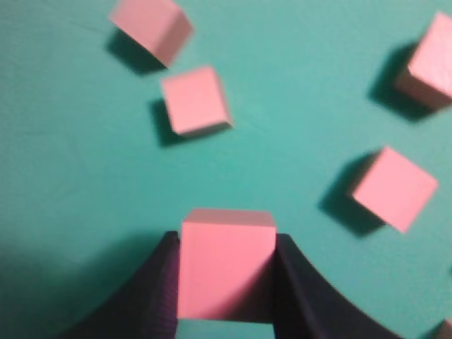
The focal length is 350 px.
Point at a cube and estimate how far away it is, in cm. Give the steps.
Pixel: (228, 245)
Edges: (180, 262), (272, 267)
Size in the image = sqrt((272 - 180)^2 + (267 - 262)^2) = 92 px
True size: about 2.8 cm
Depth = focal length * true size / size in the image = 350 * 2.8 / 92 = 10.7 cm
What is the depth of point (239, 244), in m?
0.105
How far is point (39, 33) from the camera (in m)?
0.237
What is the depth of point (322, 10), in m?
0.210
